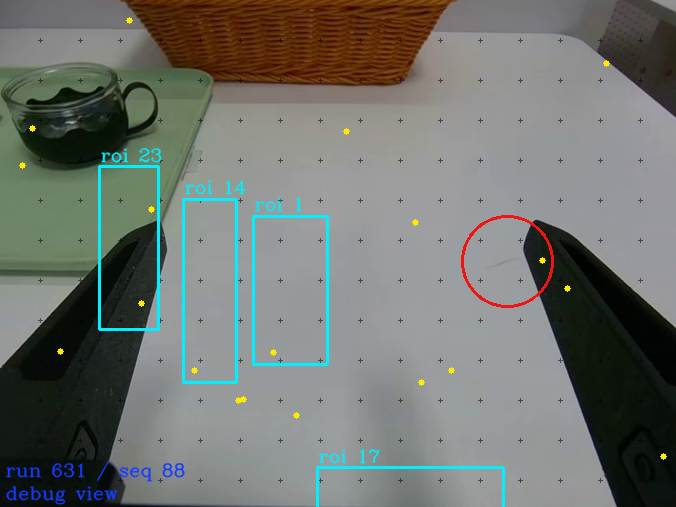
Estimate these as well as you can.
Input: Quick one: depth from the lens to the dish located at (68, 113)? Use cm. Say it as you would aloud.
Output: Thirty centimetres.
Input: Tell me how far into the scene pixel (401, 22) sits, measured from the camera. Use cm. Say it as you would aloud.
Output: Forty centimetres.
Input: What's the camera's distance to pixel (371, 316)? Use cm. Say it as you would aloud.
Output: Twenty-five centimetres.
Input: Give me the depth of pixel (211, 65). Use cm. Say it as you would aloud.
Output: Forty-four centimetres.
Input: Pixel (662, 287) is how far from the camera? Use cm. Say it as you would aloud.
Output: Twenty-seven centimetres.
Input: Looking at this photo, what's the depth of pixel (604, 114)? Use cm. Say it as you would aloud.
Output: Forty-three centimetres.
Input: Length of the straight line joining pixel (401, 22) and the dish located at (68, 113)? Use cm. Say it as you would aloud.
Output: Twenty-seven centimetres.
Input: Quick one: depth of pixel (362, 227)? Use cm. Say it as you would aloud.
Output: Thirty centimetres.
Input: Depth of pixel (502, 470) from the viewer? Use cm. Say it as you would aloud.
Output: Nineteen centimetres.
